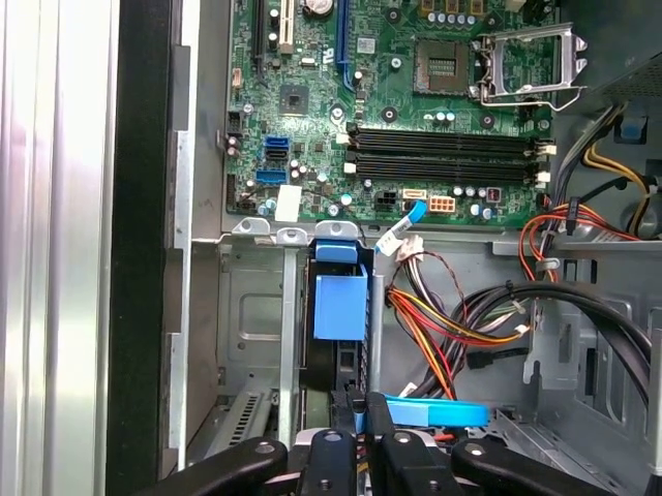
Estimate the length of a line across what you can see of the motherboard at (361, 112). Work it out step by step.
Real span ≈ 23.9 cm
Opposite edges: (229, 111), (551, 114)
Span in the image = sqrt((551 - 229)^2 + (114 - 111)^2) = 322 px
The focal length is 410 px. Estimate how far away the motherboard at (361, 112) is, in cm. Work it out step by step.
Distance = focal length * real span / span in the image = 410 * 23.9 / 322 = 30.4 cm
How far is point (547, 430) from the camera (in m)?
0.299
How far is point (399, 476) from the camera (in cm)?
9.4
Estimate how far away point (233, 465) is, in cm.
9.7
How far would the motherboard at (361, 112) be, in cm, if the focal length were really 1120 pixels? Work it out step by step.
Distance = focal length * real span / span in the image = 1120 * 23.9 / 322 = 83.1 cm
